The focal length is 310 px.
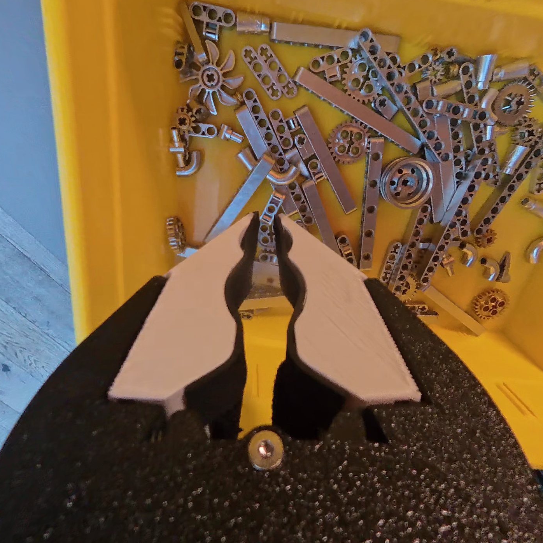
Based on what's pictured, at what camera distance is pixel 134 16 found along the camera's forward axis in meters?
0.11

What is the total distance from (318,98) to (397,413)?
172 mm

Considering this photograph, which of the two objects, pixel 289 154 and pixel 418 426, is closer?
pixel 418 426

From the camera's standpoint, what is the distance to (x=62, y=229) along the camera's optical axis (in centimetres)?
20.4

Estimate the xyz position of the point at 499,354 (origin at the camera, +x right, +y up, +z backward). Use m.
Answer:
(0.168, -0.060, -0.235)

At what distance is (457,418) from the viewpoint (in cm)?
6.3

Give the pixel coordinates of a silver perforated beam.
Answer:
[268,221]

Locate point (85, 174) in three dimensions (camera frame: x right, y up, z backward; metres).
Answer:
(-0.061, 0.032, -0.102)

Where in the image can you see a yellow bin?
(92, 128)

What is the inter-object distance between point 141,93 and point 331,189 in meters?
0.12

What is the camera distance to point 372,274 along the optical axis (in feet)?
0.75

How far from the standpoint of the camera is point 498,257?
0.23 m

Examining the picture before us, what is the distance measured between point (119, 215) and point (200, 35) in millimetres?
110

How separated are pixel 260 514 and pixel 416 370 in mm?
43

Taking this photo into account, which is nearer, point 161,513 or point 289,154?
point 161,513

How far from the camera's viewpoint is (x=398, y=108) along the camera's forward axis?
17.4 cm

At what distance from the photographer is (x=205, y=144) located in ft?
0.60

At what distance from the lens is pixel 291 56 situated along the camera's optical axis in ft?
0.55
